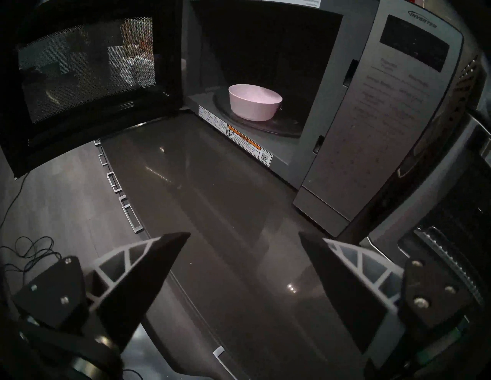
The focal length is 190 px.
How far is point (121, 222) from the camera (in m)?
1.17
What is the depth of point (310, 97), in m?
0.58
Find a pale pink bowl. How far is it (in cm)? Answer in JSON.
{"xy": [254, 102], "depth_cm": 35.5}
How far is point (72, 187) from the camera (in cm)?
129.0
